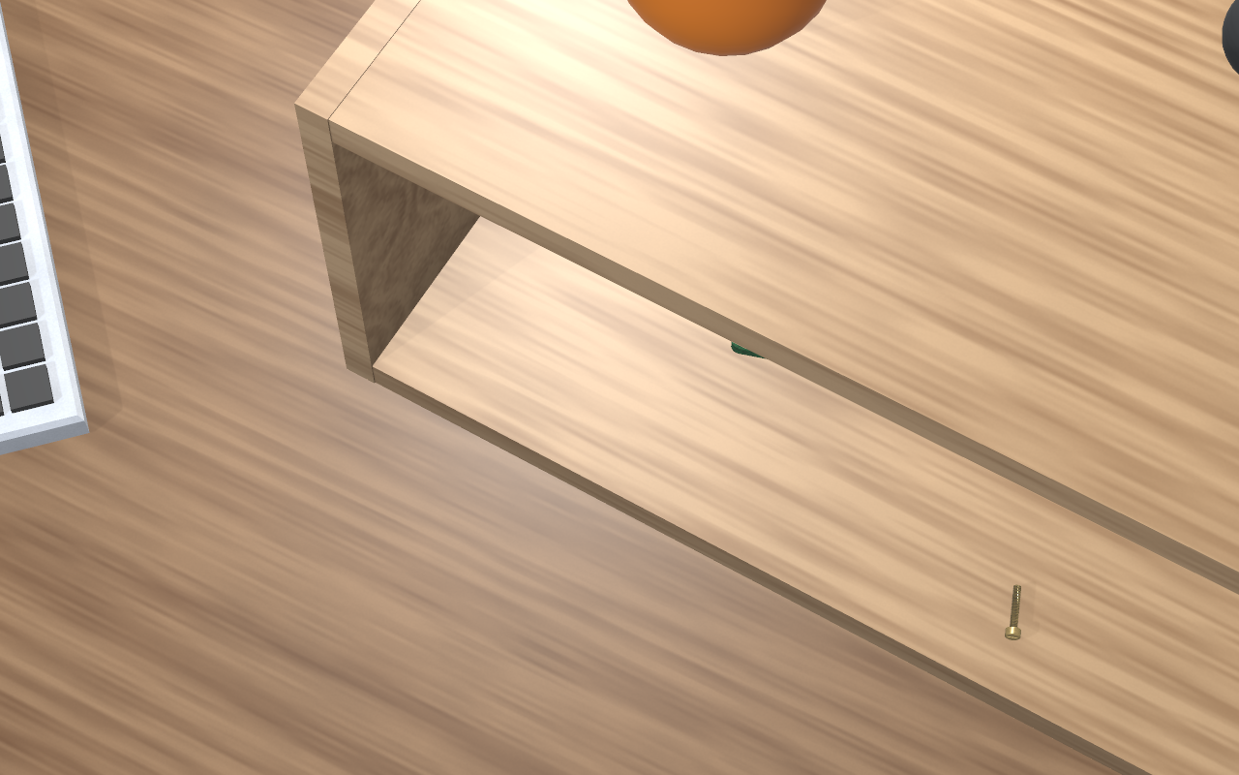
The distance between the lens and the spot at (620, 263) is 73.0 cm.
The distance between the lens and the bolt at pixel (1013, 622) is 84.6 cm.
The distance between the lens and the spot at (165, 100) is 97.3 cm.
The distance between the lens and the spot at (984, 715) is 84.7 cm.
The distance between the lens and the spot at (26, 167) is 94.0 cm.
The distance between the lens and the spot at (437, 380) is 89.6 cm.
